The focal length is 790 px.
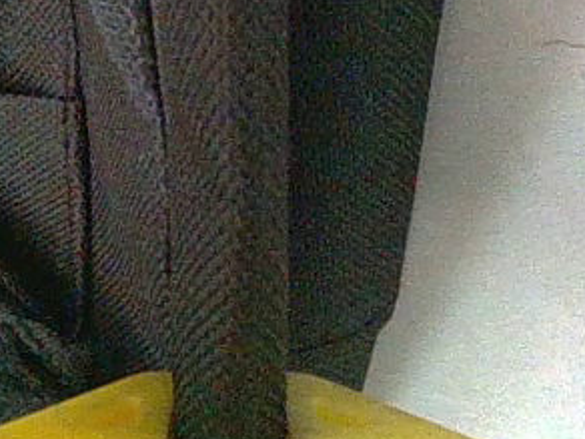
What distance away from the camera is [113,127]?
4.03 inches

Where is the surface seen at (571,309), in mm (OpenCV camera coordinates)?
(37, 12, 110)

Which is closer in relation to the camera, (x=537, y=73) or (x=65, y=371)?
(x=537, y=73)

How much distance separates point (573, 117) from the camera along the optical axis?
0.102 m

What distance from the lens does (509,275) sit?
114 mm

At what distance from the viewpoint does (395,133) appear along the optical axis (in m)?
0.105

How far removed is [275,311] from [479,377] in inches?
2.15

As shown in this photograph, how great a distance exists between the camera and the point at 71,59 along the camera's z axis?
10.7 cm

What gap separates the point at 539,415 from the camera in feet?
0.386

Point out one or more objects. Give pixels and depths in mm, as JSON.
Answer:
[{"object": "black webbing strap", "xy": [217, 49], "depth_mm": 69}]

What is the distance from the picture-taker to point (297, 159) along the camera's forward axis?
0.102 metres

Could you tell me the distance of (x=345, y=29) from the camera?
0.097 meters

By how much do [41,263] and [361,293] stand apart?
4.9 centimetres

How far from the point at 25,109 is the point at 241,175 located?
5.2 cm

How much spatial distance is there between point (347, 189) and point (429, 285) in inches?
0.97

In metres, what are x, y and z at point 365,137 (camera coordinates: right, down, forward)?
(0.009, -0.011, 0.104)
